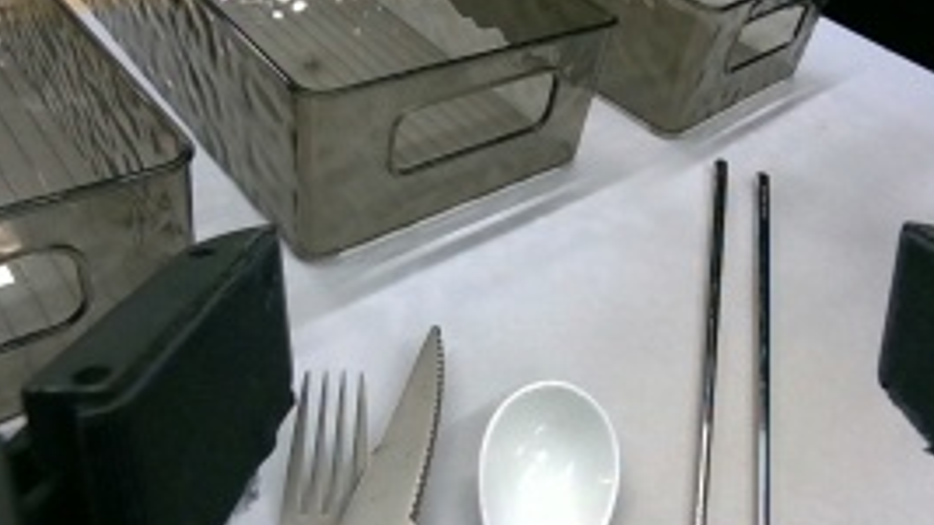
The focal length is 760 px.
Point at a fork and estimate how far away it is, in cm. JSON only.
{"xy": [323, 467], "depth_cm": 22.6}
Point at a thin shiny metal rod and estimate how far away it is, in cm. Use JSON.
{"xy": [722, 166], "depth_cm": 38.7}
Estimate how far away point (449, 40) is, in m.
0.424
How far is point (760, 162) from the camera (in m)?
0.410
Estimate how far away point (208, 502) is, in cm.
7.5
